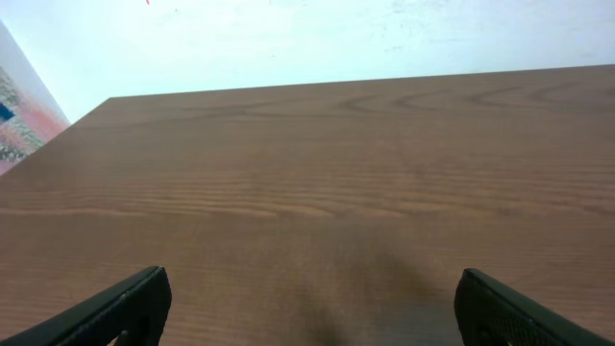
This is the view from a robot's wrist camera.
Operator: Depth of pixel column 544, row 285 from the viewer, in millimeters? Answer in JSON.
Robot: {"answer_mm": 241}
Operator: Which one is deeper in the image, pixel column 282, row 306 or pixel column 233, row 187? Answer in JSON.
Robot: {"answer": "pixel column 233, row 187"}
Operator: Pixel column 163, row 16 is how far from the camera, in millimeters? Answer in JSON.
Robot: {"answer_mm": 594}
Operator: Which of pixel column 420, row 239 or pixel column 229, row 205 is the shorter distance from the camera? Answer in JSON.
Robot: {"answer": "pixel column 420, row 239"}
Operator: What's the distance to pixel column 521, row 78 from the camera position, in millimeters? Answer in JSON.
Robot: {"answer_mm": 525}
